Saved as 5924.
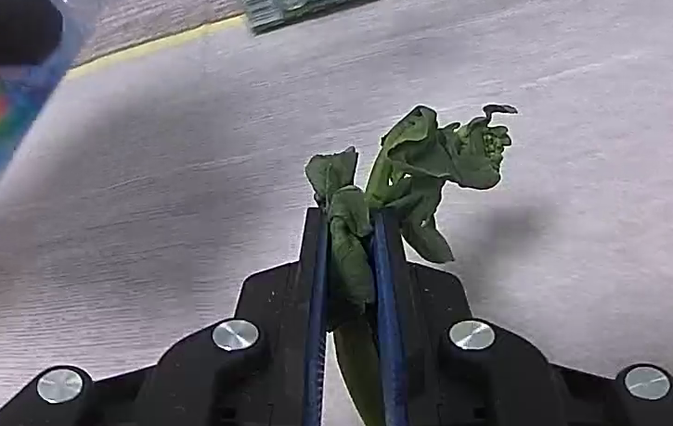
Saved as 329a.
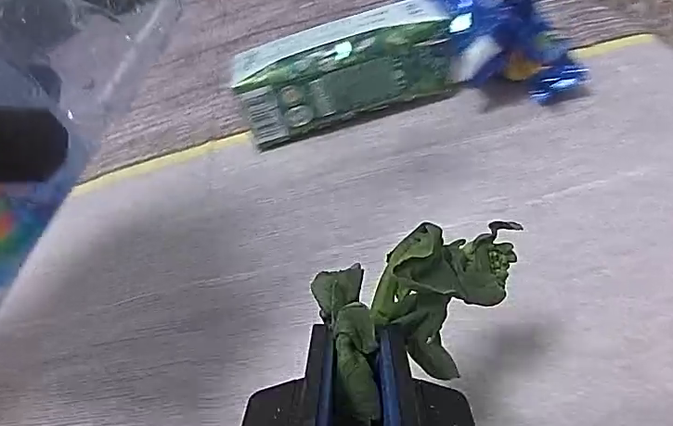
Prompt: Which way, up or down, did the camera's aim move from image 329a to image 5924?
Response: Down

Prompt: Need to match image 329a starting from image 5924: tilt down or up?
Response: Up

